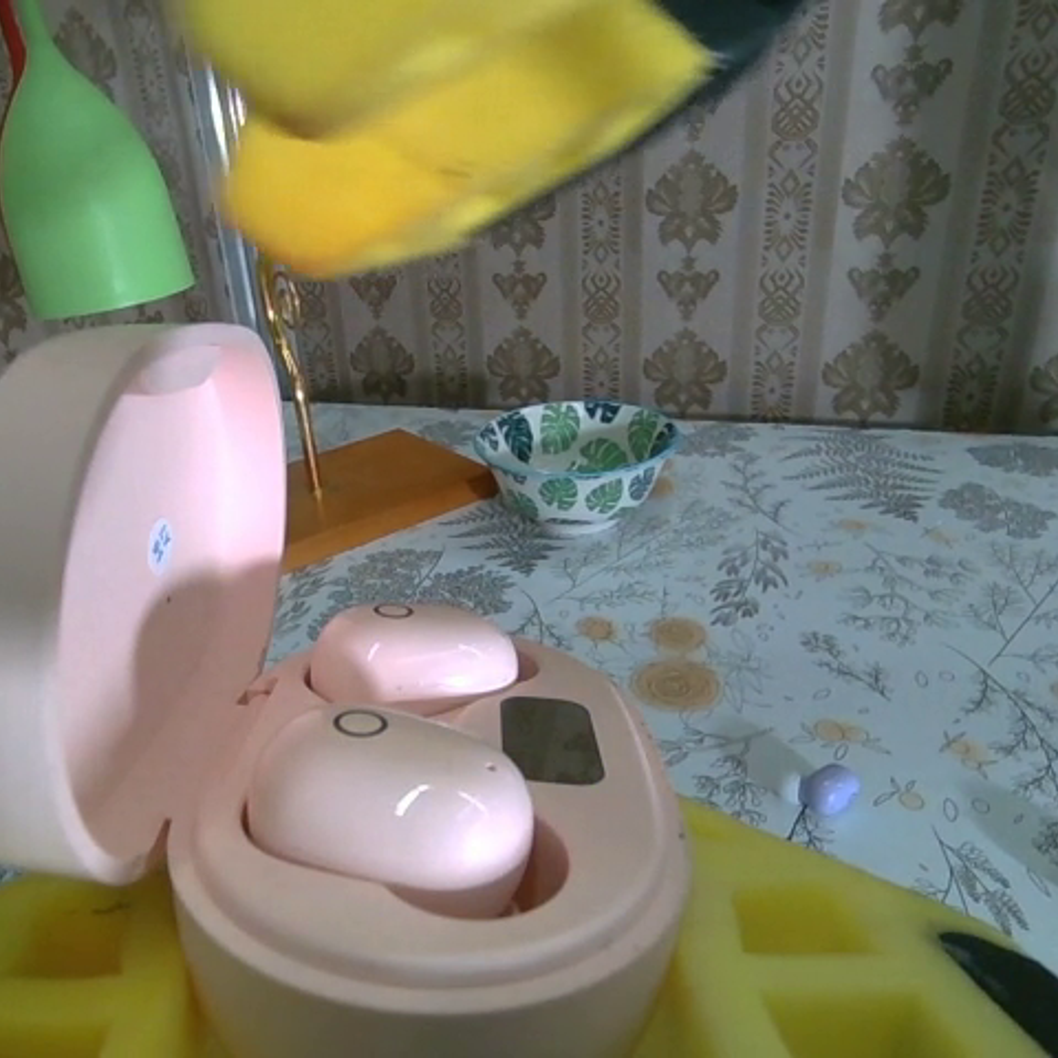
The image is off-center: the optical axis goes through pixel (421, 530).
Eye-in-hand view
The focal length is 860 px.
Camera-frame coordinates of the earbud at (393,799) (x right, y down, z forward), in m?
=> (-0.002, 0.018, 0.059)
